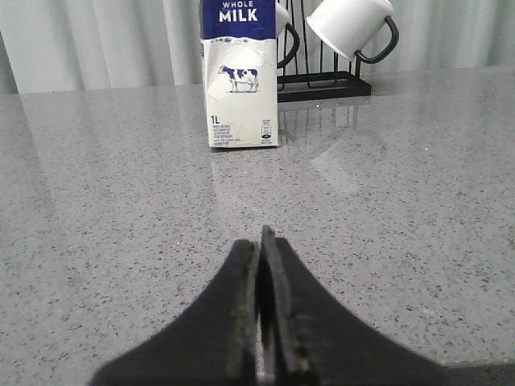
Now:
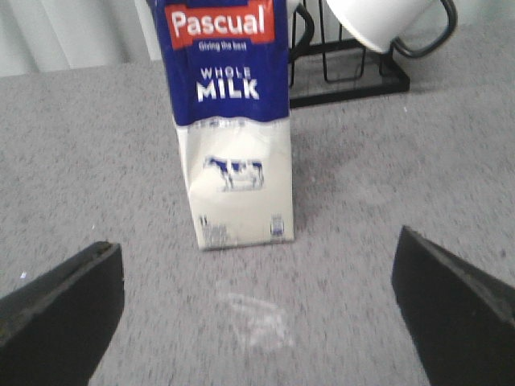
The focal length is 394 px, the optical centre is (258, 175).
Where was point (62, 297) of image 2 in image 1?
on the gripper
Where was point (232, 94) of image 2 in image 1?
[241, 19]
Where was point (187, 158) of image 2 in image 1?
[209, 64]
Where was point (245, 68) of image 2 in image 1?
[250, 2]
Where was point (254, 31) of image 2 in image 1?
out of view
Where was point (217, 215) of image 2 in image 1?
[225, 115]
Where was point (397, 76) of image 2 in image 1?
[362, 85]
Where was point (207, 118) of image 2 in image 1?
[223, 36]
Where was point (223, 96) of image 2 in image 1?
[235, 20]
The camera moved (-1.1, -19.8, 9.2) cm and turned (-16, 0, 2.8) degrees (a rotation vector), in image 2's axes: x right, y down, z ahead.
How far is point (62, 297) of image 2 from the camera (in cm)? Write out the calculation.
Same point in image 1: it moves with the camera, so can't triangulate
Estimated depth ≈ 7.3 cm
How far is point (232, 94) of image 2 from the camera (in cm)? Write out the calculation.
Same point in image 1: (241, 19)
Lens distortion: small
Corrected for the turn = (241, 19) rotated by (16, 0, -2.8) degrees = (226, -127)
Disparity in y = -127 − 94 = -221 px
Pixels from centre = -127 − 175 = -302 px
Depth = (focal length × move down − pixels from centre × move ahead) ÷ disparity = (394 × (-19.8) − (-302) × 9.2) ÷ (-221) = (-7801.2 − (-2778.4)) ÷ (-221) = -5022.8 ÷ (-221) = 22.7 cm
